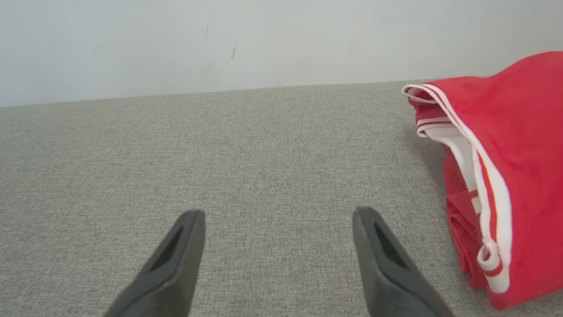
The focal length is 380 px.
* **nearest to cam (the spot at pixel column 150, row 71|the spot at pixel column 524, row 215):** spot at pixel column 524, row 215
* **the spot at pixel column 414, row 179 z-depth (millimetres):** 243
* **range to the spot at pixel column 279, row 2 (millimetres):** 545
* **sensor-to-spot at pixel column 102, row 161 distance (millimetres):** 290
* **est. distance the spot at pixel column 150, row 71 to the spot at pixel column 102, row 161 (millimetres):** 343
